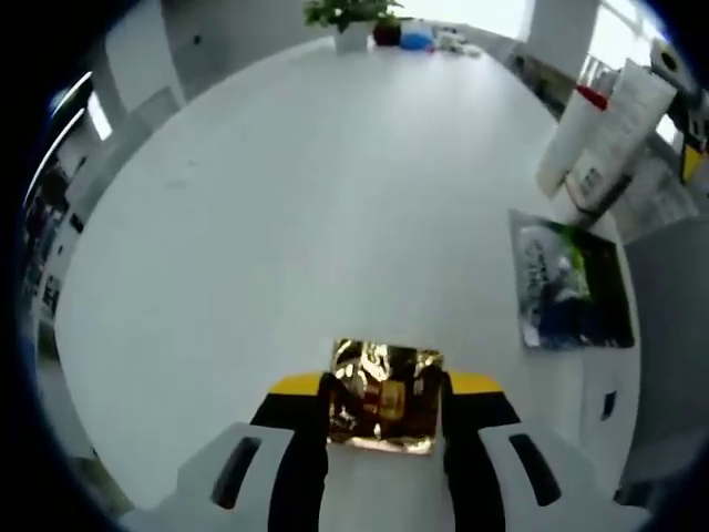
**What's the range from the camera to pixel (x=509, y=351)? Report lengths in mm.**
127 mm.

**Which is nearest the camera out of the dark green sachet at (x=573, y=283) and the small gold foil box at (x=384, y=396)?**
The small gold foil box.

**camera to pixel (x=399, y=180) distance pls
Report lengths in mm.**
193 mm.

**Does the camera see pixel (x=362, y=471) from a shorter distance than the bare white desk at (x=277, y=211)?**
Yes.

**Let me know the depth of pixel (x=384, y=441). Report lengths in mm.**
100 mm.

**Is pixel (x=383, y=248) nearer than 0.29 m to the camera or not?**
Yes.

